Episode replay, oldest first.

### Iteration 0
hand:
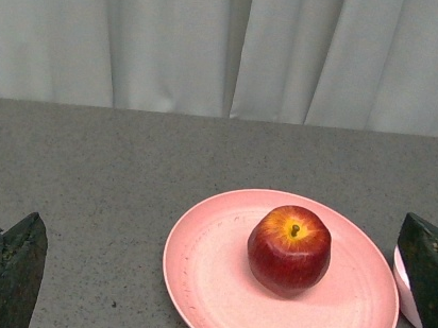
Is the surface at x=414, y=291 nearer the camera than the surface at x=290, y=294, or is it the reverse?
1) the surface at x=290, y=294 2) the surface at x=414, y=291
2

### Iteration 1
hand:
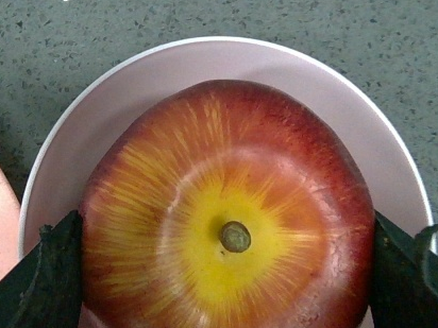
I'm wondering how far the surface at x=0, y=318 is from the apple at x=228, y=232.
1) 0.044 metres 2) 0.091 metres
1
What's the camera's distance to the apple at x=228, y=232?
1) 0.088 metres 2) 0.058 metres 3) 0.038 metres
1
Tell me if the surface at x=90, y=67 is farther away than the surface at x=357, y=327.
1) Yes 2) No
1
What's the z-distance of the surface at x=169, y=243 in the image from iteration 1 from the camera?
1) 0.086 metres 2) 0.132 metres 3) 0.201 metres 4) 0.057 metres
1
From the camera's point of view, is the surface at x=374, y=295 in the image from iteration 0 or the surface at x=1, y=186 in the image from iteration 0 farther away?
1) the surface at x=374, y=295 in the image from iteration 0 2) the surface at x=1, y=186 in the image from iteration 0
2
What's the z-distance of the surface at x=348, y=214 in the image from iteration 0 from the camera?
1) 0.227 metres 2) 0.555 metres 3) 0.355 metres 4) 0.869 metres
2
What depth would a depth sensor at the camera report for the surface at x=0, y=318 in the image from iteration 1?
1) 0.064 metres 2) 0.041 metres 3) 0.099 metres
1
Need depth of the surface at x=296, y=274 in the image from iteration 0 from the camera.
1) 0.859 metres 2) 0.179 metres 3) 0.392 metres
3
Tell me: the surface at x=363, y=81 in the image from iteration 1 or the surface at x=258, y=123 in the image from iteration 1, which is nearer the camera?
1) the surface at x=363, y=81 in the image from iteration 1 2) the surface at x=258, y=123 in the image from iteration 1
2
